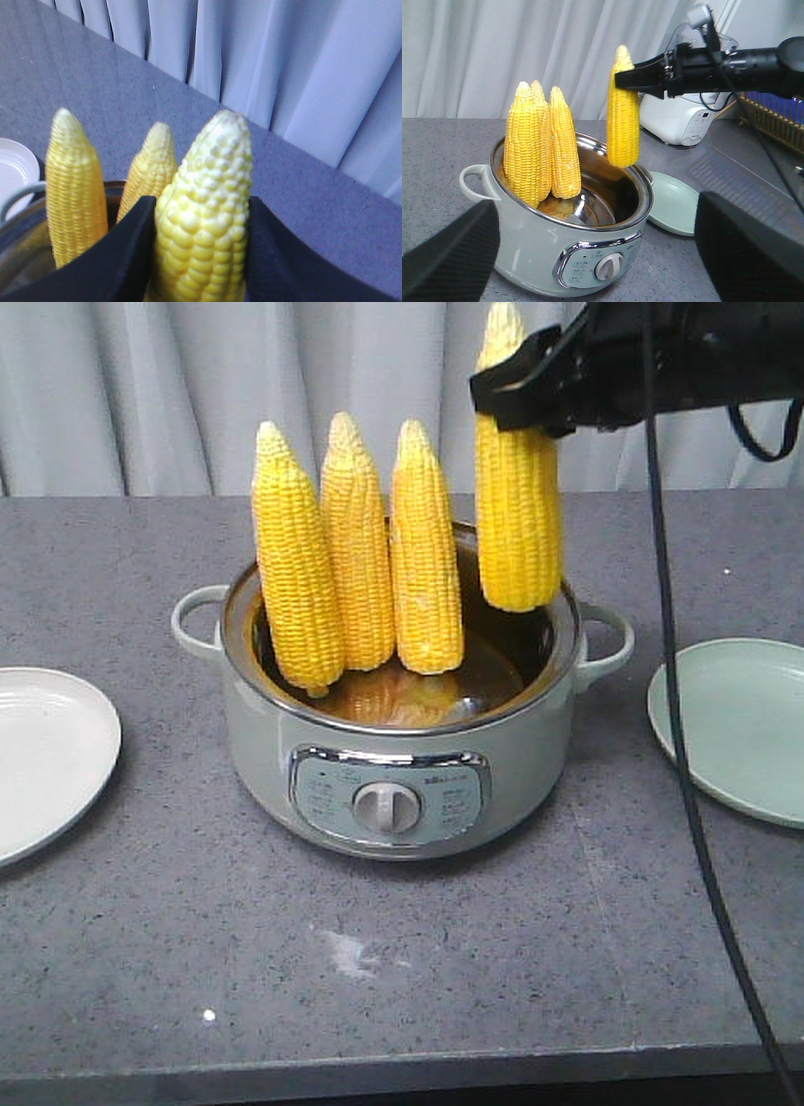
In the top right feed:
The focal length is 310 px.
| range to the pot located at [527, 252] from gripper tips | 11.0 inches |
